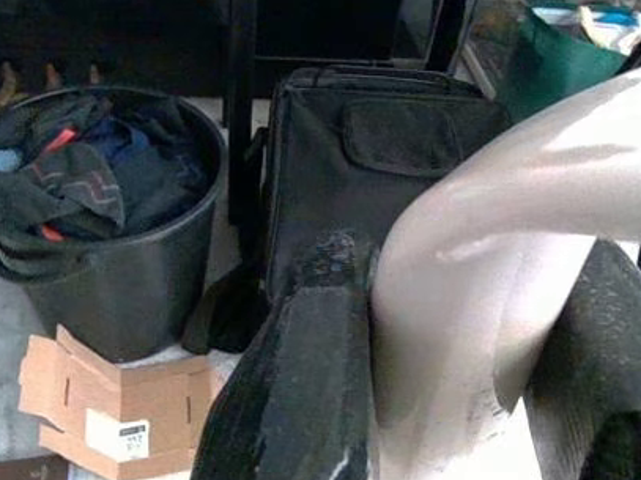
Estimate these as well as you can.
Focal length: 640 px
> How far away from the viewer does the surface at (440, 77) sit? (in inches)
38.7 in
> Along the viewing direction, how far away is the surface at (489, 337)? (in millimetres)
67 mm
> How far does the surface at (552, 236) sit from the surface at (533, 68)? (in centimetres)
118.4 cm
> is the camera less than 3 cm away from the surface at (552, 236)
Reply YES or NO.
NO
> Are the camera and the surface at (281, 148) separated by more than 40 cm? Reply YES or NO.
YES
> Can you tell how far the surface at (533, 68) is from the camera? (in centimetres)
113.9 cm
